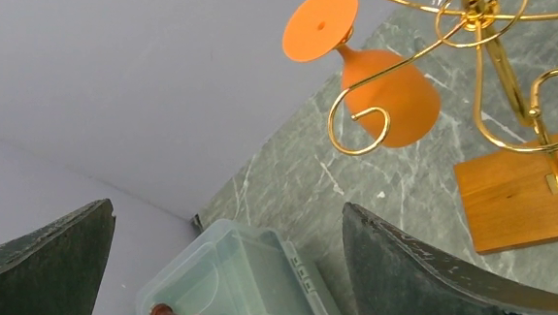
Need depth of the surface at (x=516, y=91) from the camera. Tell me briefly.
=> It's about 0.330 m away.
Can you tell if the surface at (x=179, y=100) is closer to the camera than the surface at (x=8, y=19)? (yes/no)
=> No.
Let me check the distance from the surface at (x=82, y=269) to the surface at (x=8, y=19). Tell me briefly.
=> Straight line: 0.583 m.
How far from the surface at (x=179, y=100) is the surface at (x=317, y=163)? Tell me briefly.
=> approx 0.269 m
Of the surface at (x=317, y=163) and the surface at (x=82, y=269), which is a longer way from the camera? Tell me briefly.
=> The surface at (x=317, y=163) is the more distant one.
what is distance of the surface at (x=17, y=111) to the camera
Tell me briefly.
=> 0.628 m, roughly.
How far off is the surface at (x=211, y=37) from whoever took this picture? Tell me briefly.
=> Roughly 0.685 m from the viewpoint.
